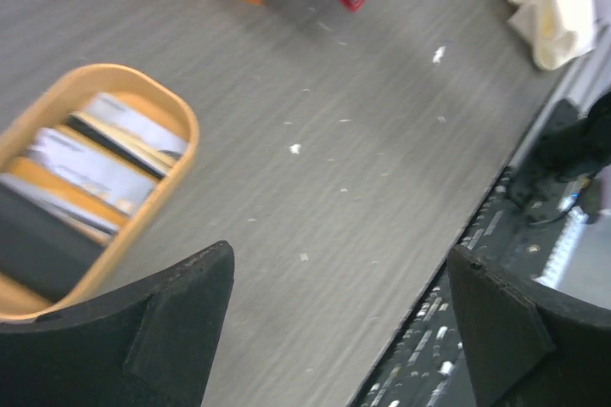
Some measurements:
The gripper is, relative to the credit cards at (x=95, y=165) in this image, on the right.
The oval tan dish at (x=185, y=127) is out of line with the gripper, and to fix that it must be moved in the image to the right.
